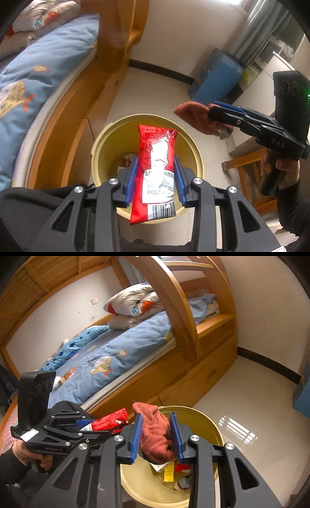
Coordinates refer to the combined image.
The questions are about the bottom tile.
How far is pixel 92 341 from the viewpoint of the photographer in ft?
3.805

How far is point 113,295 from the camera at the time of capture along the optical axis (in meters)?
1.230

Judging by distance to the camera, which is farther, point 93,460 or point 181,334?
point 181,334

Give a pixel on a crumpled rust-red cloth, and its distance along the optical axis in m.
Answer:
(155, 430), 0.108 m

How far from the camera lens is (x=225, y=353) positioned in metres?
0.612

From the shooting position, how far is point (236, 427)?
1.455ft

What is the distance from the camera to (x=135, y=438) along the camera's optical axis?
0.080 m

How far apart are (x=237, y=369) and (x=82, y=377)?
36.32 inches

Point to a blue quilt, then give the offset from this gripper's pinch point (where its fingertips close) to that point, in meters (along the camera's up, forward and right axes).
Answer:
(120, 349), offset (0.186, 0.320, -0.138)

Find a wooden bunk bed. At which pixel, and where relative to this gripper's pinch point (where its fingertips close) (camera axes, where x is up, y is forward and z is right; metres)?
(184, 380), offset (0.062, 0.360, 0.125)

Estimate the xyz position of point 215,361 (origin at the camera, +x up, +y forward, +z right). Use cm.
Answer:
(13.0, 57.4, 33.0)

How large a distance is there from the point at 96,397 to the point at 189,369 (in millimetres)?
382

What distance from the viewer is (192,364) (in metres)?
0.487

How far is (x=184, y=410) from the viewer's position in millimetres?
323

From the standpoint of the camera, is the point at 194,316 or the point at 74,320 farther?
the point at 74,320

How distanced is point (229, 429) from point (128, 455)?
0.563 meters

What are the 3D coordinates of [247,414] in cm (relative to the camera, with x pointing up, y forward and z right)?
(-14.4, 45.6, 47.4)

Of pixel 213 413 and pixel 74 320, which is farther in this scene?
pixel 74 320

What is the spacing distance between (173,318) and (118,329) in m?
0.724

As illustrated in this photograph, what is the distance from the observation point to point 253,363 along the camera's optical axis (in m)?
0.643
